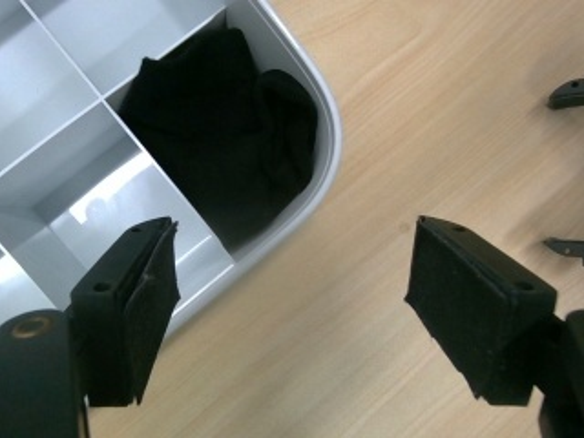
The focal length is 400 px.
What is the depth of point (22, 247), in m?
0.155
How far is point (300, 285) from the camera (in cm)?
21.2
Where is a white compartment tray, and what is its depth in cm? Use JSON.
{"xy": [15, 176], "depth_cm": 14.9}
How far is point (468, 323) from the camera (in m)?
0.076
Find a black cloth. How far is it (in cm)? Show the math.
Position in the image: (221, 117)
Edge pixels: (168, 173), (288, 74)
Apparent size = √((288 − 168)² + (173 − 74)²) = 156 px
Physical size ≈ 6.3 cm
Distance = focal length × physical size / apparent size = 400 × 6.3 / 156 = 16.2 cm
